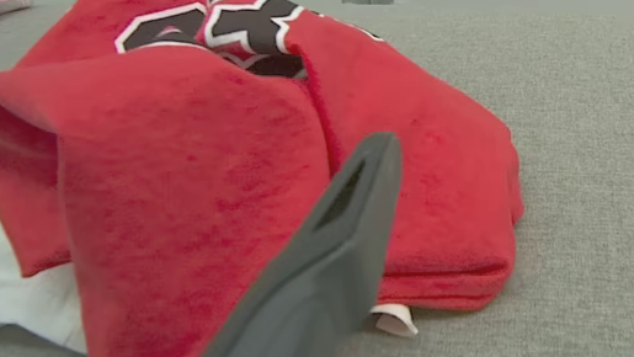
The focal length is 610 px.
the spot at (95, 335) to the jersey at (202, 165) dist: 53mm
farther object (the spot at (49, 286) | the spot at (95, 335)): the spot at (49, 286)
farther from camera (the spot at (533, 3) vs the jersey at (202, 165)): the spot at (533, 3)
the spot at (101, 164) distance from viewpoint: 179mm
distance from camera to the spot at (523, 22): 410mm
straight-line distance the spot at (523, 22) to the spot at (101, 164): 322mm
depth at the spot at (627, 252): 227mm
the spot at (75, 340) camera range: 237mm
